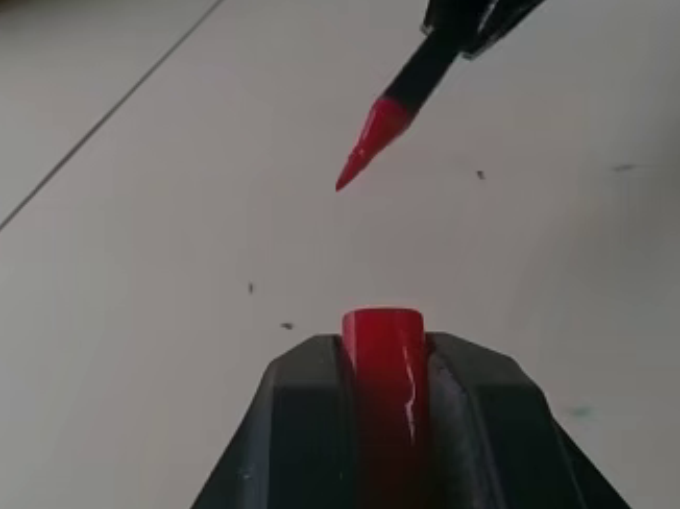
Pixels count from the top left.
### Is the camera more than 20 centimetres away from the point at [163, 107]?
Yes.

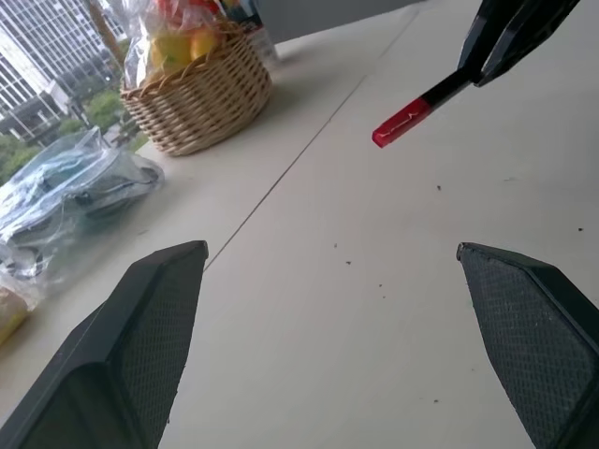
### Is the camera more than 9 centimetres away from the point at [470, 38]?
Yes.

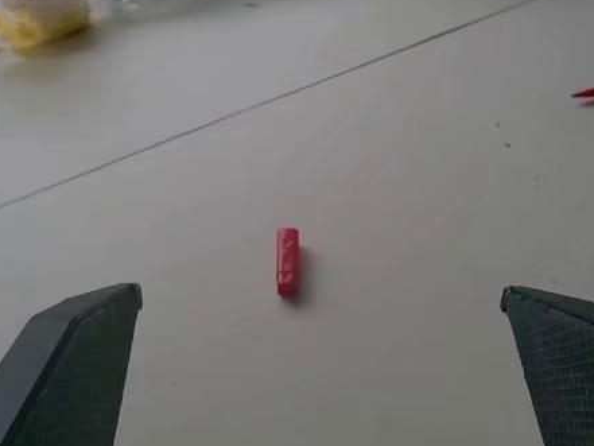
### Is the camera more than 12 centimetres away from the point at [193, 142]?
Yes.

